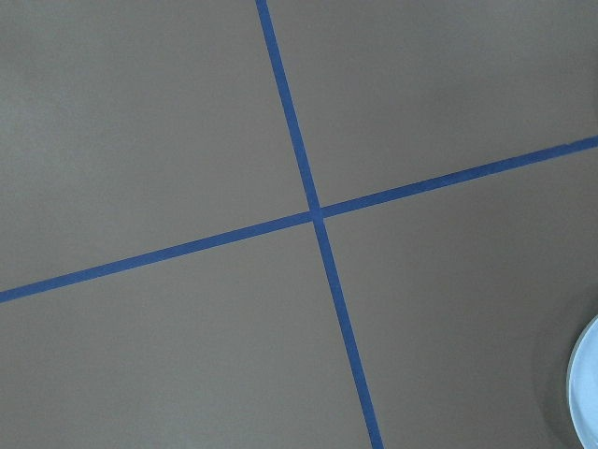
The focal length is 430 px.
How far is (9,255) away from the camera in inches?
16.38

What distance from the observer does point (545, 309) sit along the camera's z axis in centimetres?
38.7

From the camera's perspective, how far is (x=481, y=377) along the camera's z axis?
389 mm

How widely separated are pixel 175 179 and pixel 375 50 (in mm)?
221

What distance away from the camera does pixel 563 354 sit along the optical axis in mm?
385

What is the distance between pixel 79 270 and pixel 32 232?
60 mm

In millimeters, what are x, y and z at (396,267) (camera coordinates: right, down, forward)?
(89, 38, 396)

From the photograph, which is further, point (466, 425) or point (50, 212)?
point (50, 212)

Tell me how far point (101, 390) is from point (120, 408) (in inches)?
0.96

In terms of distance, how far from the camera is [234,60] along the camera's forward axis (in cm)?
40.7

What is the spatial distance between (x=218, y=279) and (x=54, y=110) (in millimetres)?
226

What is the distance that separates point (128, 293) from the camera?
1.342 ft

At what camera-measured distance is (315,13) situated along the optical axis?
1.325 ft

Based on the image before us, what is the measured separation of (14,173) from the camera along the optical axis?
0.417 meters

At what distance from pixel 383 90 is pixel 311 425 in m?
0.314

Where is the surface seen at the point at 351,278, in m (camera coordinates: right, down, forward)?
(0.048, 0.048, 0.398)

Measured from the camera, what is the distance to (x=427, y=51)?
15.65 inches

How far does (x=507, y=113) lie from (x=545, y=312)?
18.2 centimetres

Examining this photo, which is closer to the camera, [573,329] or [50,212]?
[573,329]

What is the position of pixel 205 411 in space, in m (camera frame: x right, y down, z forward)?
(-0.087, 0.172, 0.403)

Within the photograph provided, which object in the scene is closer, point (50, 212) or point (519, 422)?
point (519, 422)
